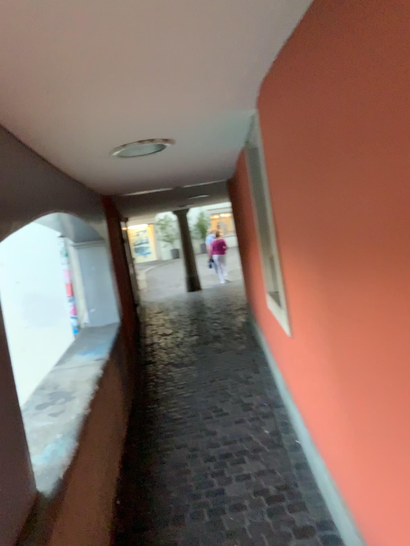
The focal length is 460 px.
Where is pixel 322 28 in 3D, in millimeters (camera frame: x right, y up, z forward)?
(304, 614, 1178)

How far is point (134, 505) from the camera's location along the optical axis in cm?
244

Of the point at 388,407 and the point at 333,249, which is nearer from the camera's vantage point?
the point at 388,407

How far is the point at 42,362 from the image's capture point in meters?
3.06

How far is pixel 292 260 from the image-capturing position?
1.96m

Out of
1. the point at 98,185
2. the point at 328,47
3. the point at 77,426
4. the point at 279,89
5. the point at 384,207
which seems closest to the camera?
the point at 384,207

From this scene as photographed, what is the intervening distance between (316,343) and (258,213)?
1.44 metres

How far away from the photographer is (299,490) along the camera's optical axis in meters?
2.31

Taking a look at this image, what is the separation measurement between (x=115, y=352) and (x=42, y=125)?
2334 mm

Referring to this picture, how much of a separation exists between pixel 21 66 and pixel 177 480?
2.25m

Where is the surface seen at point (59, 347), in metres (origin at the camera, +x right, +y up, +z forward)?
(-1.11, -0.62, 3.55)

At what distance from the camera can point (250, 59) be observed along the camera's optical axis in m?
1.60

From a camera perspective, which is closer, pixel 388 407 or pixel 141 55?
pixel 388 407

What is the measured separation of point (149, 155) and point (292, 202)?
162 cm

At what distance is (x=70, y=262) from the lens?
175 inches

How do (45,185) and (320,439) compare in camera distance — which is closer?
(320,439)

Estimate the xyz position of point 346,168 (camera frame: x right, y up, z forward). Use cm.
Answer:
(37, 26, 120)

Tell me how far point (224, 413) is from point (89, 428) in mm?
1448

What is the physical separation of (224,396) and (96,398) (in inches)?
57.8

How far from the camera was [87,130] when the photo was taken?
2115mm

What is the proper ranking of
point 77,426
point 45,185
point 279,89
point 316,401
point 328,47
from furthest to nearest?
point 45,185 > point 77,426 > point 316,401 > point 279,89 > point 328,47

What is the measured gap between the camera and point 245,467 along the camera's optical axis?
2.63 metres

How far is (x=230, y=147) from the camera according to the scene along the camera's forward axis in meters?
3.36
